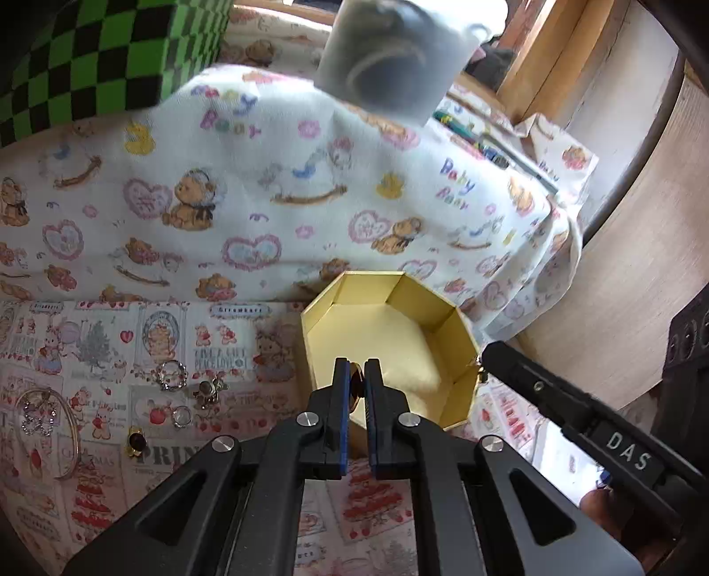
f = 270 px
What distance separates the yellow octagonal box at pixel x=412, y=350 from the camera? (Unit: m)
Roughly 0.210 m
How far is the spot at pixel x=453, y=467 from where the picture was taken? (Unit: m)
Roughly 0.056 m
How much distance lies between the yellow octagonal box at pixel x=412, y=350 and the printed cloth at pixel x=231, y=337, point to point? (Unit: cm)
Roughly 13.6 cm
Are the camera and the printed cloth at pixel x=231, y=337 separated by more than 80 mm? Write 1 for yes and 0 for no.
1
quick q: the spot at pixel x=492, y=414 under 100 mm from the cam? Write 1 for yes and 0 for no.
0
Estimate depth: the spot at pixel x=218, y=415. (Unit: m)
Roughly 0.134 m
